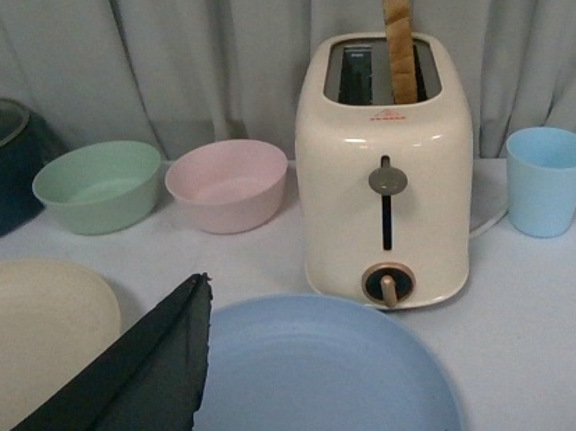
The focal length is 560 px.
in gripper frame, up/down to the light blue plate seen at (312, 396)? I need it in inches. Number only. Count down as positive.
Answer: 10.3
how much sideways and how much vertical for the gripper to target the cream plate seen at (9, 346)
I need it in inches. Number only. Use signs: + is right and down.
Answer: [-11.0, 10.4]
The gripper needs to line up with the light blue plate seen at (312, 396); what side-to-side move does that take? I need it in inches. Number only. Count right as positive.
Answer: -1.9
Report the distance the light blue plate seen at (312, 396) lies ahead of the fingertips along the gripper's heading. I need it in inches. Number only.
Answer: 6.5
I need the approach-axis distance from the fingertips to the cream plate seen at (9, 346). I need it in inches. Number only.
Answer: 8.2
